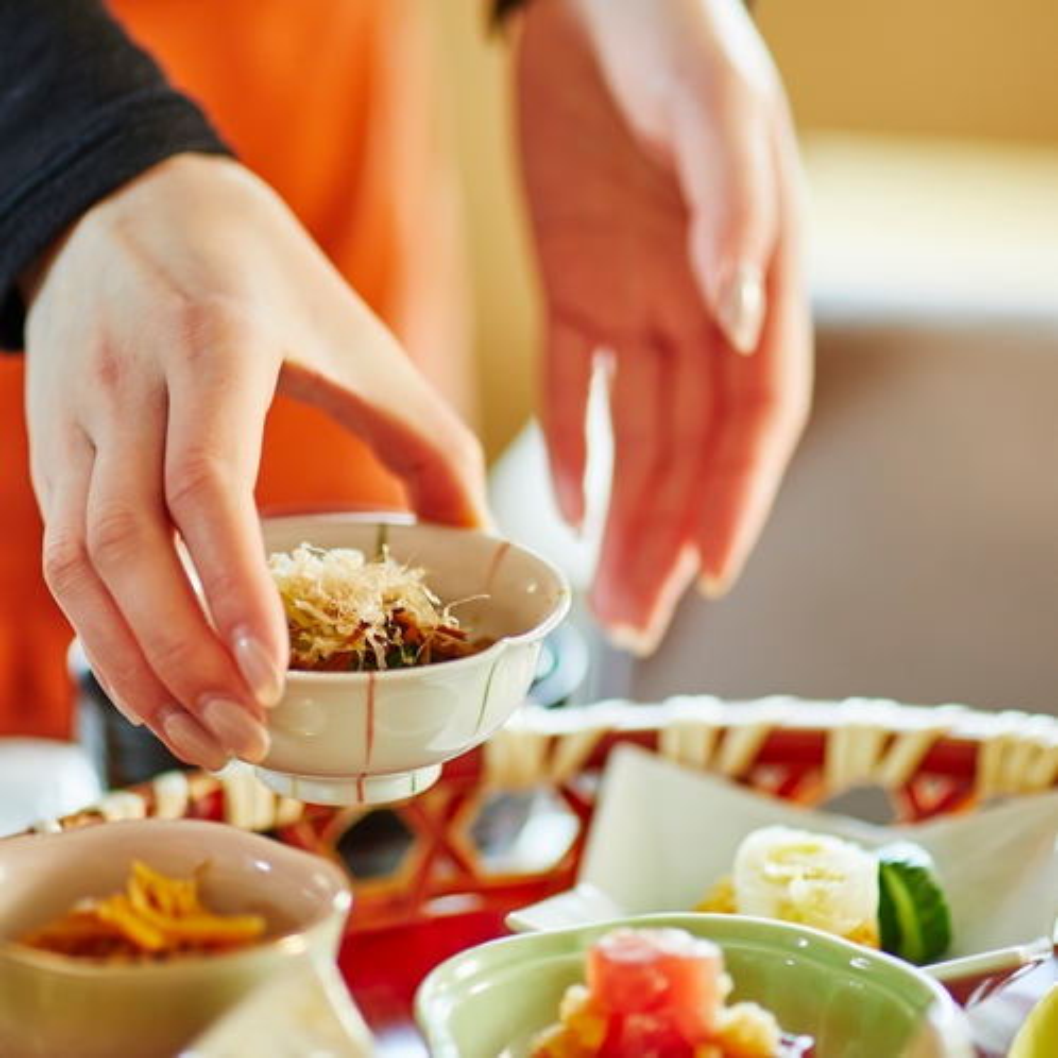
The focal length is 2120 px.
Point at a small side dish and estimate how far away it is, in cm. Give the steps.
Position in the image: (840, 891)
Endpoints: (734, 867), (948, 914)
Span in the image = √((948 - 734)² + (914 - 867)²) = 219 px
Real span ≈ 6.1 cm
Distance = focal length · real span / span in the image = 2120 · 6.1 / 219 = 59.1 cm
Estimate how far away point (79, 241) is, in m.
0.574
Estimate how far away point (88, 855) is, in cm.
51.8
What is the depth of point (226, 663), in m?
0.487
